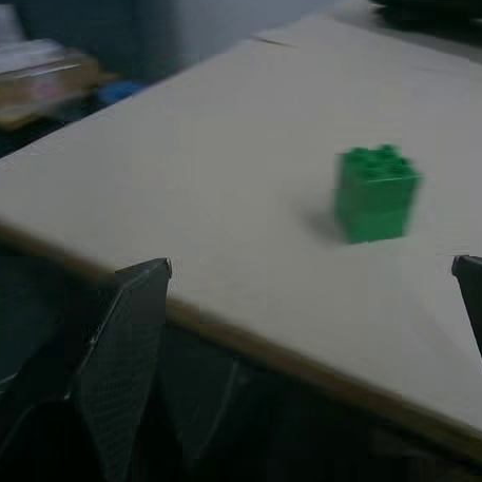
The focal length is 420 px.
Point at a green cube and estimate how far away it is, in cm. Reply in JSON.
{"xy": [377, 194], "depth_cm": 19.2}
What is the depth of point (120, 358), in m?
0.070
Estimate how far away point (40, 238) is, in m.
0.229
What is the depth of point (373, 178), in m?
0.192
